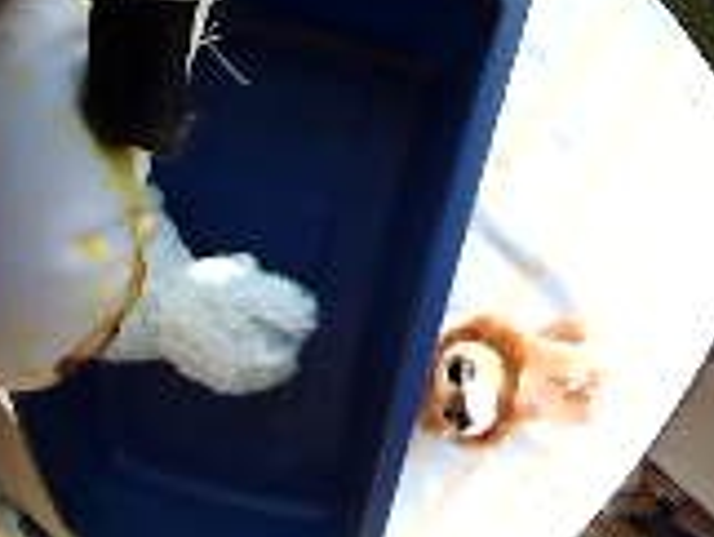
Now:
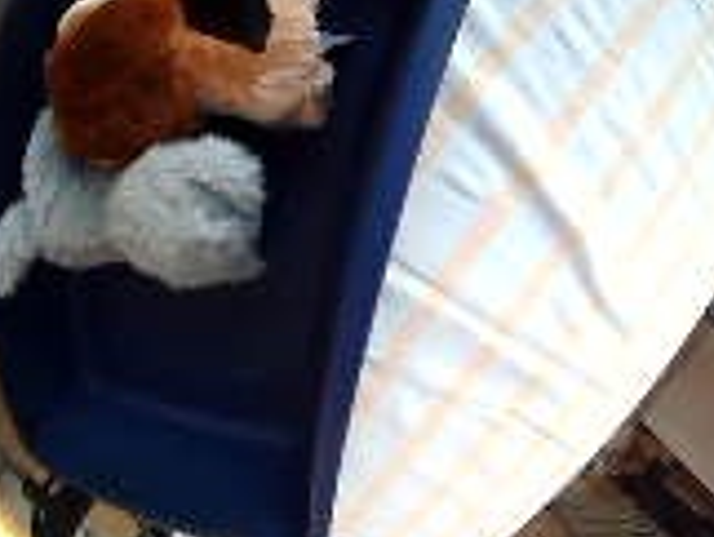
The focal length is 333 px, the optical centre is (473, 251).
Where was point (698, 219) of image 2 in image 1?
[692, 284]
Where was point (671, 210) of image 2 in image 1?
[668, 281]
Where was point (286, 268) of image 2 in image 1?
[317, 367]
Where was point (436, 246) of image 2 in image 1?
hidden
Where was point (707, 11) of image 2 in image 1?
[695, 86]
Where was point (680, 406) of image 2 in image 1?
[683, 438]
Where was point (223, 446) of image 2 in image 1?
[261, 520]
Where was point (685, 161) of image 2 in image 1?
[678, 235]
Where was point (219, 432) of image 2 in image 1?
[255, 507]
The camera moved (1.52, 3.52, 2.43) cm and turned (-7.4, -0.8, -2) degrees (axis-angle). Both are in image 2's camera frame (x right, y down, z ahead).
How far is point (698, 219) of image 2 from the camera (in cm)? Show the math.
In image 1: (692, 284)
Lens distortion: too large to triangulate
Depth ≈ 29.4 cm
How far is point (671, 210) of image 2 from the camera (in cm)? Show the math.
In image 1: (668, 281)
Lens distortion: too large to triangulate
Depth ≈ 27.8 cm
